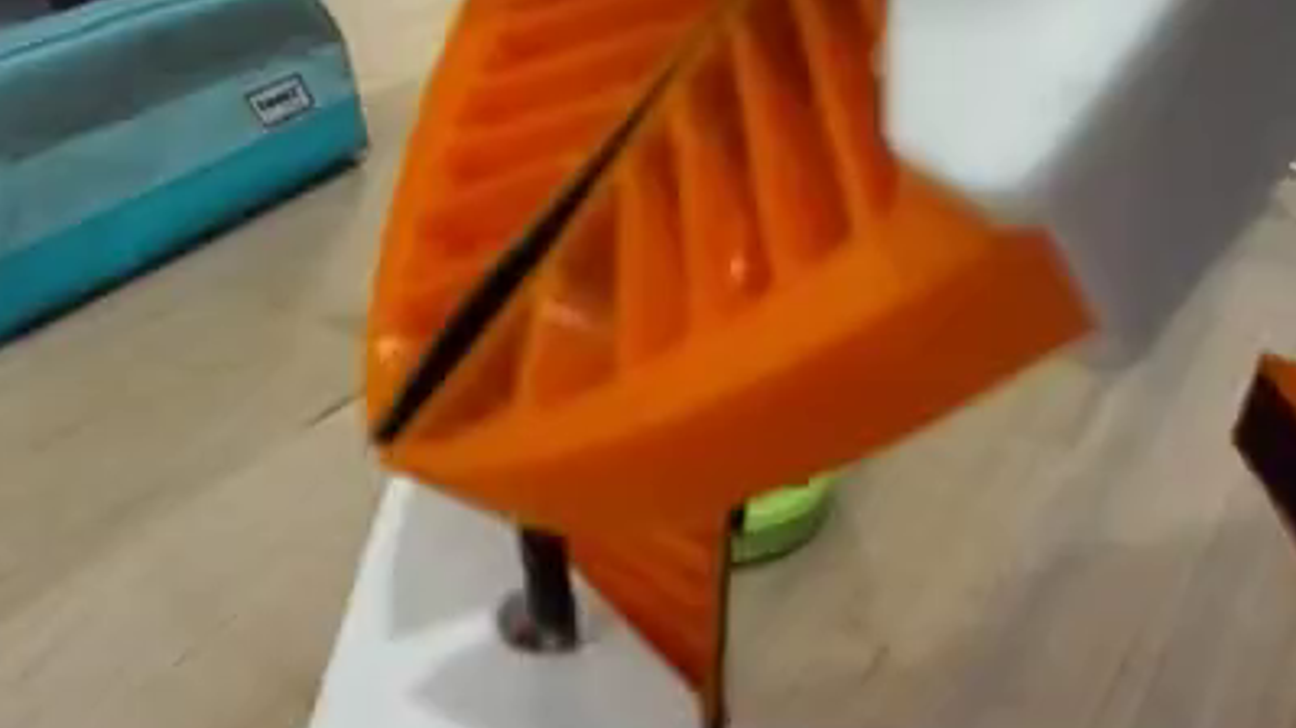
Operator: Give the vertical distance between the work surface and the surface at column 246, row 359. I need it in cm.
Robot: 0.0
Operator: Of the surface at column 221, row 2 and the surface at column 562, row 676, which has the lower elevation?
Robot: surface at column 221, row 2
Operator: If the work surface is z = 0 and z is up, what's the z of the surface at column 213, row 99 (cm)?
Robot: 6.0
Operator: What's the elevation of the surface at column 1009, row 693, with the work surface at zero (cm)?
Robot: 0.0
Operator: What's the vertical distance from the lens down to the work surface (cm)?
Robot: 29.0
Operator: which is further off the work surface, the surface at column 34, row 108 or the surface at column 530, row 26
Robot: surface at column 530, row 26
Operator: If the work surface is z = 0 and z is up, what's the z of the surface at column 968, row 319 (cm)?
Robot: 24.1
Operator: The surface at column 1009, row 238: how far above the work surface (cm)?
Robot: 24.9
